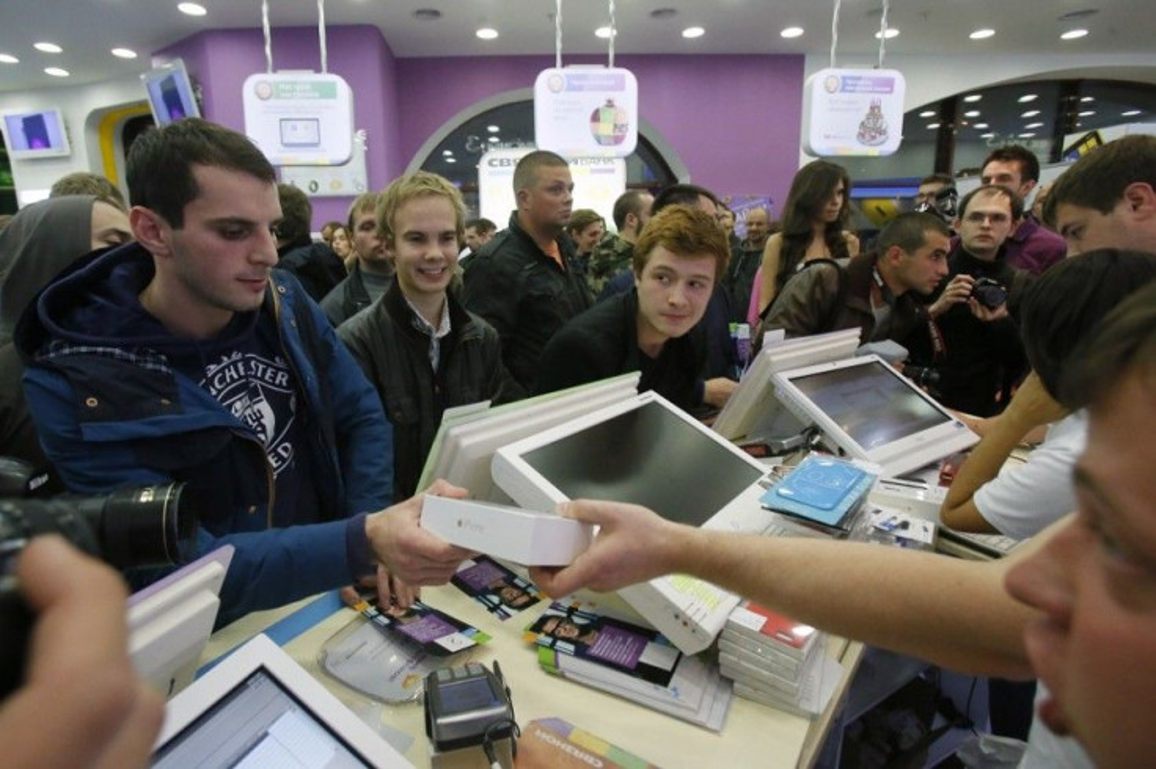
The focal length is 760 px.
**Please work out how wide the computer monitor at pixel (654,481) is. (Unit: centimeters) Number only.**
37.1

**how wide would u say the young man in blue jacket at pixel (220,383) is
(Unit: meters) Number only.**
0.496

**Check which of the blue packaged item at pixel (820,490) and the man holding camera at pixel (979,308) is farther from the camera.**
man holding camera

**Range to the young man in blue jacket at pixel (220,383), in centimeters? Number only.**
126.5

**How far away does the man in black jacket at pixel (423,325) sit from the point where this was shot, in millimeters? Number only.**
1757

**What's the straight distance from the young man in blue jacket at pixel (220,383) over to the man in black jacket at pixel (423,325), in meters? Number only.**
0.562

